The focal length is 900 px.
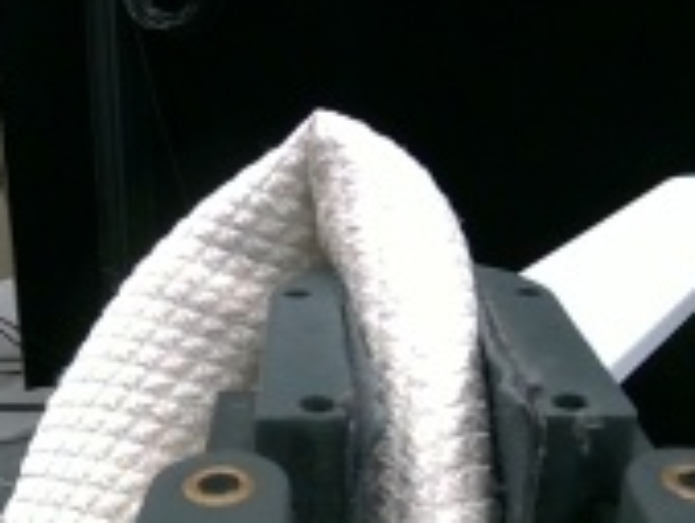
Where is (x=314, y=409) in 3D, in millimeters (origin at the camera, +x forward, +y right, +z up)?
(83, -3, -14)

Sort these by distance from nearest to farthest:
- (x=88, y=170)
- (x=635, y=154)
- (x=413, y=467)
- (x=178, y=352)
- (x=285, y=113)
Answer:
(x=413, y=467), (x=178, y=352), (x=635, y=154), (x=285, y=113), (x=88, y=170)

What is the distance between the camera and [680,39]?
1125 mm

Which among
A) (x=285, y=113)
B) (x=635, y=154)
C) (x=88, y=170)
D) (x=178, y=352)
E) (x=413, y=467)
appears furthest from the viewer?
(x=88, y=170)

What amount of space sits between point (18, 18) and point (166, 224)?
43.7cm

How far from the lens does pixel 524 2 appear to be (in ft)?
4.01

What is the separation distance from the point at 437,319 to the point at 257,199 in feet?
0.20

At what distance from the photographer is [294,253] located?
0.16 m

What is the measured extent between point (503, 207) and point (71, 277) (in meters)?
0.85

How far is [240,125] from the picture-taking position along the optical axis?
1.53 metres

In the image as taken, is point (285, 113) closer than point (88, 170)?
Yes

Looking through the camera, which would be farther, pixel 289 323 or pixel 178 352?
pixel 178 352

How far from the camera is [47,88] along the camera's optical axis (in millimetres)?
1546

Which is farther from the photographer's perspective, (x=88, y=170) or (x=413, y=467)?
(x=88, y=170)

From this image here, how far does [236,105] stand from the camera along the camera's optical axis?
1.52 m

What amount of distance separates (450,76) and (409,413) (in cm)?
125.4

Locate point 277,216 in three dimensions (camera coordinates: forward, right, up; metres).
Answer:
(0.157, -0.012, 0.008)

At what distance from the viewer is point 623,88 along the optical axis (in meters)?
1.18

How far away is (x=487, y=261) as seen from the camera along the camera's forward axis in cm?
135.0

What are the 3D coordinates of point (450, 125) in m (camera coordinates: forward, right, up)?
(1.327, 0.151, 0.200)

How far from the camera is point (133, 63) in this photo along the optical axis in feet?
5.09

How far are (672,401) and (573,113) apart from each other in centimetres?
42.2

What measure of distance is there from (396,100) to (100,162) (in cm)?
58.7
